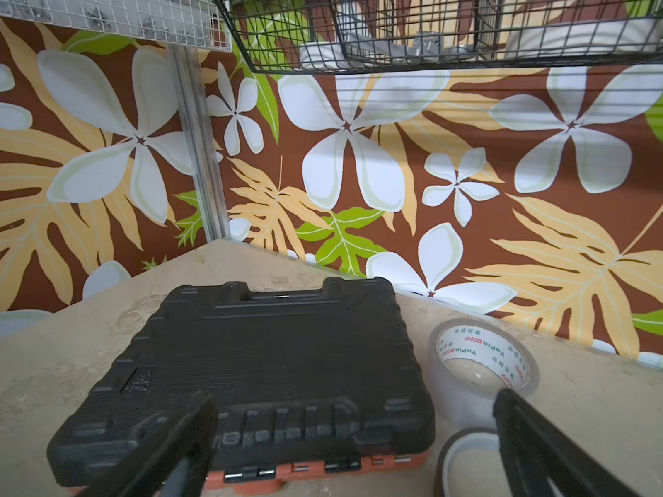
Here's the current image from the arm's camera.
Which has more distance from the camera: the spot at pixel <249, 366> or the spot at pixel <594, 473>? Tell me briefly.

My answer is the spot at pixel <249, 366>.

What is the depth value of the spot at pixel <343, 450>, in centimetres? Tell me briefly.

That's 19.2 cm.

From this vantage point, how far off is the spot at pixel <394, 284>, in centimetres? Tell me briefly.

47.0 cm, roughly.

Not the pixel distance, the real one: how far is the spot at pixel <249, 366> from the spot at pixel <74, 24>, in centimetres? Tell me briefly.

Approximately 34.3 cm.

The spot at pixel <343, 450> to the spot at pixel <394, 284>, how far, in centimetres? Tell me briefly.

Close to 30.5 cm.

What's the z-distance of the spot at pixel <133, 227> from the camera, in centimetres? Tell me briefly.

About 52.6 cm from the camera.

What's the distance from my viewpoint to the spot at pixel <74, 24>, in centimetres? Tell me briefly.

About 28.6 cm.

